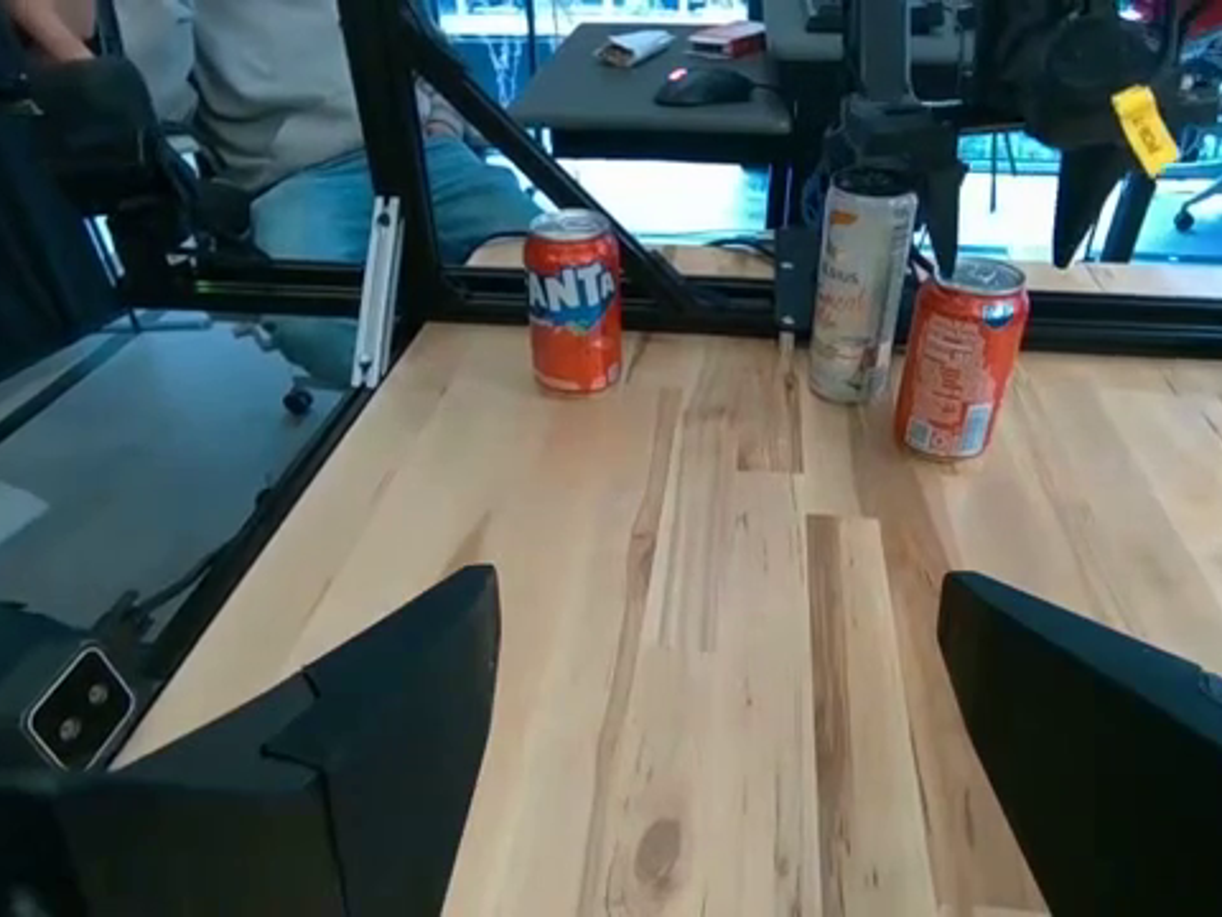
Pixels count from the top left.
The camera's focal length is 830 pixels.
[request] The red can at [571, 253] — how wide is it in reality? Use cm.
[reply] 6.1 cm
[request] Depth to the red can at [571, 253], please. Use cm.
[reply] 54.4 cm
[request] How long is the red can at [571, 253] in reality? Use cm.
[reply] 12.8 cm
